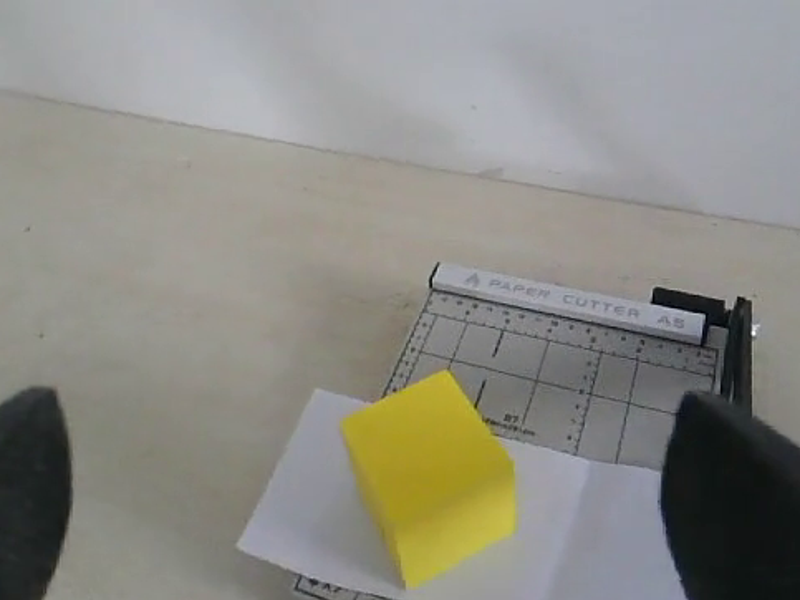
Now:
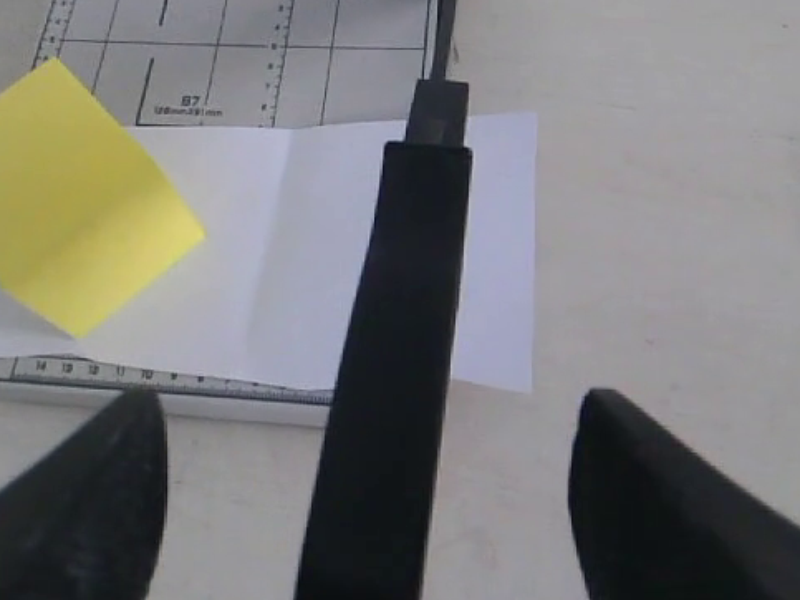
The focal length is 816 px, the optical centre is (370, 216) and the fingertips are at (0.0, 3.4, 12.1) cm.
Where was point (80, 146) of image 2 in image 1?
[460, 438]
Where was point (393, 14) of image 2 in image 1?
[681, 388]
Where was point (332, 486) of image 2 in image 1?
out of view
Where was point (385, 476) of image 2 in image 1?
out of view
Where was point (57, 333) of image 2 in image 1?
[392, 580]
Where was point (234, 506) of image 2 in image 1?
out of view
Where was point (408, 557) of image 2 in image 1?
out of view
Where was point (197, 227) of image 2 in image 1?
[512, 522]
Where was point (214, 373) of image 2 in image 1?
out of view
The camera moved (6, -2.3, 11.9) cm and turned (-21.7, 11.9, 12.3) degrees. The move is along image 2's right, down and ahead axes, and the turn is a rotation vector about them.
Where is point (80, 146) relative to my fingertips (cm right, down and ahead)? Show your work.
Same point in image 1: (460, 438)
Lens distortion: small
Corrected for the turn = (460, 438) rotated by (21.7, -11.9, -12.3) degrees = (300, 119)
Disparity in x = 300 - 80 = 220 px
Pixels from centre = 300 - 370 = -70 px
Depth = (focal length * move right - pixels from centre * move ahead) / disparity = (816 * 6 - (-70) * 11.9) / 220 = (4896 - (-833)) / 220 = 5729 / 220 = 26.0 cm
Right of the camera = (x - centre x) * depth / focal length = (80 - 370) * 26.0 / 816 = -9.2 cm
Down from the camera = (y - centre y) * depth / focal length = (146 - 216) * 26.0 / 816 = -2.2 cm
Offset = (right, down, depth) - fingertips = (-9.2, -2.2, 26.0) - (0.0, 3.4, 12.1) = (-9.2, -5.6, 13.9) cm
If I closed now, would that point be between the fingertips? no
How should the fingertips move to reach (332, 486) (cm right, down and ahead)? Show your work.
Same point in image 1: out of view, so can't triangulate
Estimated depth ~ 12.1 cm
Right of the camera = (x - centre x) * depth / focal length = (332 - 370) * 12.1 / 816 = -0.6 cm
Down from the camera = (y - centre y) * depth / focal length = (486 - 216) * 12.1 / 816 = 4.0 cm
Offset = (right, down, depth) - fingertips = (-0.6, 4.0, 12.1) - (0.0, 3.4, 12.1) = (-0.6, 0.6, 0.0) cm
If I closed now, would that point be between the fingertips? yes
